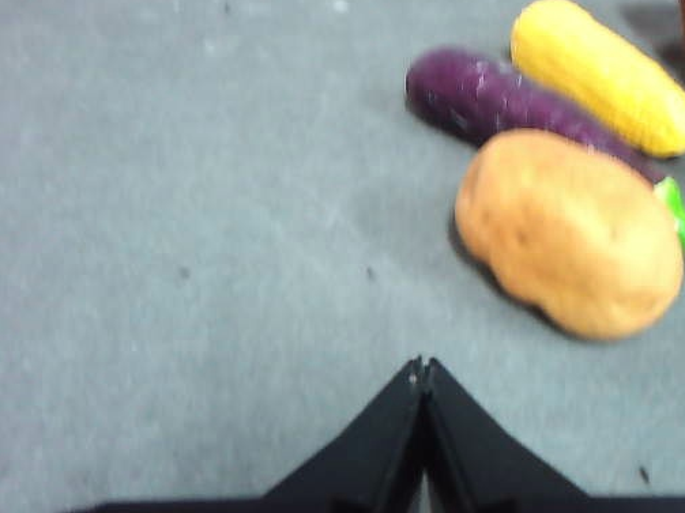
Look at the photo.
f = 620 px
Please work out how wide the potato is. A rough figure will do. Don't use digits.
sixty-three millimetres
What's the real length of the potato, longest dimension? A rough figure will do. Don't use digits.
ninety millimetres
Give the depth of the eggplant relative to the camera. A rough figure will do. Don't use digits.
three hundred one millimetres
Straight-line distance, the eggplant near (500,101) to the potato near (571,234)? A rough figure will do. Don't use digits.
one hundred fifteen millimetres
